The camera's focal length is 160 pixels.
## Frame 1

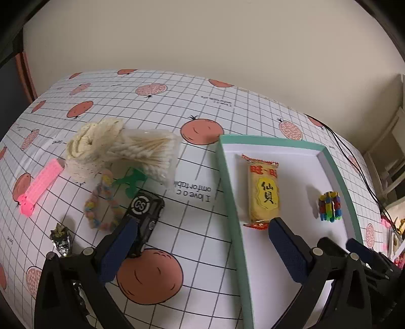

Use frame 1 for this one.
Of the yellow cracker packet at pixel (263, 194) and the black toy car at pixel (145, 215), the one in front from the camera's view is the black toy car.
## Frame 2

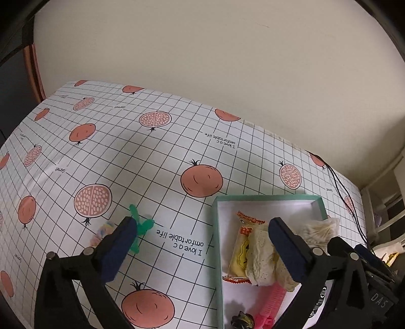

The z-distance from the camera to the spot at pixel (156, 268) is 6.2 in.
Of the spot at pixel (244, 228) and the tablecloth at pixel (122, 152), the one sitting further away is the tablecloth at pixel (122, 152).
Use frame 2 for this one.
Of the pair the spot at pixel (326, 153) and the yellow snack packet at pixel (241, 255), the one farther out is the spot at pixel (326, 153).
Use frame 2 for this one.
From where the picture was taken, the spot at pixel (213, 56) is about 11.3 in away.
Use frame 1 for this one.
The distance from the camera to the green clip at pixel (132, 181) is 6.5 in.
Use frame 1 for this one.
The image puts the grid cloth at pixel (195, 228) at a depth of 5.9 in.
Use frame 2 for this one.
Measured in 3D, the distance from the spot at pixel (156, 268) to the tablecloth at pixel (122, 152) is 8.0 in.
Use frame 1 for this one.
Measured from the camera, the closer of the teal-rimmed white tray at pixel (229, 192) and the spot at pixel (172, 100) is the teal-rimmed white tray at pixel (229, 192).
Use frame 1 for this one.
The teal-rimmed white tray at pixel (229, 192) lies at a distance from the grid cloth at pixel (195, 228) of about 2.0 in.
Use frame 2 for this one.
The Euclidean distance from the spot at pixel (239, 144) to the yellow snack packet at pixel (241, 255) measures 8.4 in.
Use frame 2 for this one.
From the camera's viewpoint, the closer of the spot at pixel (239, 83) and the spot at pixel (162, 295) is the spot at pixel (162, 295).
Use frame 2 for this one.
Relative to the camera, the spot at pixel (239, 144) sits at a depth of 11.9 in.
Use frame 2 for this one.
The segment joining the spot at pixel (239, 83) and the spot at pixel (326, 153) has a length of 12.1 in.
